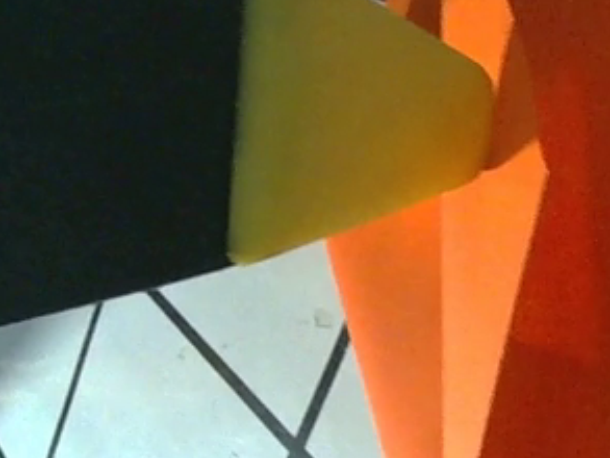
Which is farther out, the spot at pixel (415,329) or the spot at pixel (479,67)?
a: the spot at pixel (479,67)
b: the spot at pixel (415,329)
b
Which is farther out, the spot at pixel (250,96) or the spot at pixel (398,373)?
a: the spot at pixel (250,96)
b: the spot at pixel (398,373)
b
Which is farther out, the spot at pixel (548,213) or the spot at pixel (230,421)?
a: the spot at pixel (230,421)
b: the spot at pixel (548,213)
a
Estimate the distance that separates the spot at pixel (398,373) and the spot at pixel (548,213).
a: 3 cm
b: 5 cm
b
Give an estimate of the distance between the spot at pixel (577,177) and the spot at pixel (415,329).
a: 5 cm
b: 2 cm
a
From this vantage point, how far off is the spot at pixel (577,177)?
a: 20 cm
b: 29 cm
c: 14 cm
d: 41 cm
c
